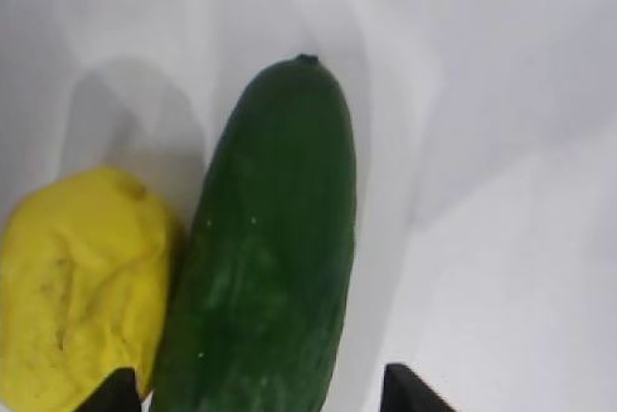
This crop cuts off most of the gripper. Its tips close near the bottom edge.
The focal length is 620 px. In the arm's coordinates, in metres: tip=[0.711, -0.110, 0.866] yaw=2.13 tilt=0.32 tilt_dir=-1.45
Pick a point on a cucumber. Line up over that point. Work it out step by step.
Cucumber: at (256, 314)
Spot straight below the gripper: (294, 340)
Offset right in the picture ≈ -0.009 m
Offset up in the picture ≈ 0.007 m
Picture right, in the arm's axes = (cos(yaw), sin(yaw)) = (cos(2.13), sin(2.13)) = (-0.531, 0.848)
Picture up, in the arm's axes = (-sin(yaw), cos(yaw)) = (-0.848, -0.531)
Move = offset right * picture right + offset up * picture up = -0.009 * (-0.531, 0.848) + 0.007 * (-0.848, -0.531) = (-0.001, -0.011) m
New position = tip + move = (0.711, -0.110) + (-0.001, -0.011) = (0.710, -0.121) m
Distance to move = sqrt((-0.001)^2 + (-0.011)^2) = 0.011 m
Lined up before the move (within 0.02 m)? 0.011 < 0.02, so yes
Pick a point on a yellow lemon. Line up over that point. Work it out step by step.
Yellow lemon: at (91, 242)
Spot straight below the gripper: (294, 340)
Offset right in the picture ≈ -0.056 m
Offset up in the picture ≈ 0.021 m
Picture right, in the arm's axes = (cos(yaw), sin(yaw)) = (cos(2.13), sin(2.13)) = (-0.531, 0.848)
Picture up, in the arm's axes = (-sin(yaw), cos(yaw)) = (-0.848, -0.531)
Move = offset right * picture right + offset up * picture up = -0.056 * (-0.531, 0.848) + 0.021 * (-0.848, -0.531) = (0.012, -0.059) m
New position = tip + move = (0.711, -0.110) + (0.012, -0.059) = (0.723, -0.169) m
Distance to move = sqrt(0.012^2 + (-0.059)^2) = 0.060 m
Lined up before the move (within 0.02 m)? 0.060 >= 0.02, so no
